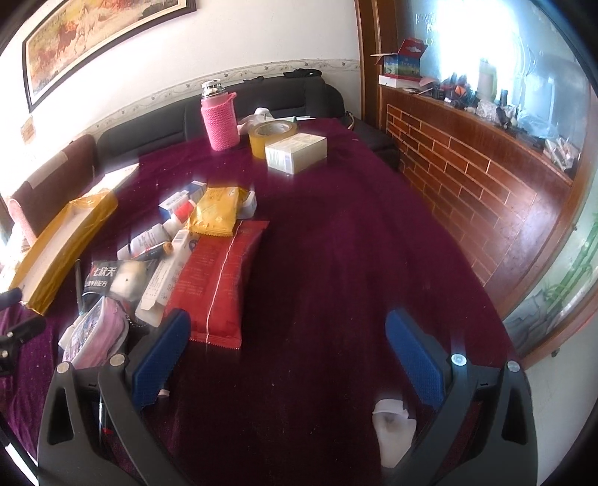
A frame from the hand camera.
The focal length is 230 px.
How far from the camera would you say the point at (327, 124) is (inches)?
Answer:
approx. 22 in
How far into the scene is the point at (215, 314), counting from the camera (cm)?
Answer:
approx. 18 cm
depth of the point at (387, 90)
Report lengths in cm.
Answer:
approx. 97 cm
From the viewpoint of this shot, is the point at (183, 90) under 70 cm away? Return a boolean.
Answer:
false
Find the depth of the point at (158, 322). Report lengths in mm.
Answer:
approx. 186 mm
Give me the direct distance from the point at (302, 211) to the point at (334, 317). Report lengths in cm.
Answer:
approx. 16 cm
